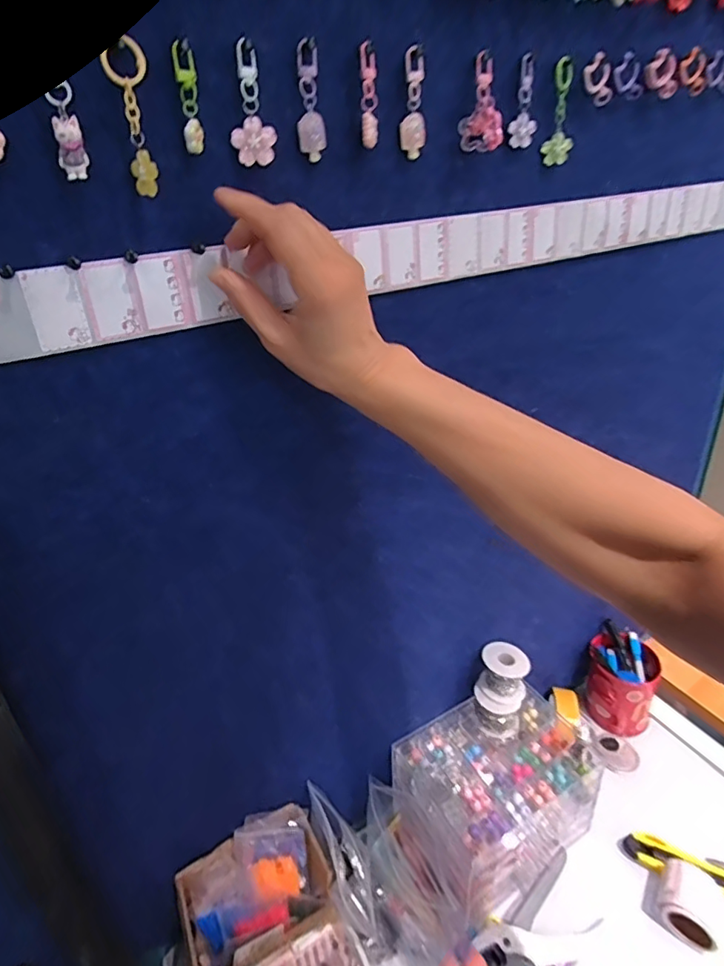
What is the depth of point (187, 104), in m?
0.297
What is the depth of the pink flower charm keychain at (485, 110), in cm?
37.8
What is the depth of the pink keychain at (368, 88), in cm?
34.3
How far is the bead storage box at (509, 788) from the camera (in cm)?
64.6
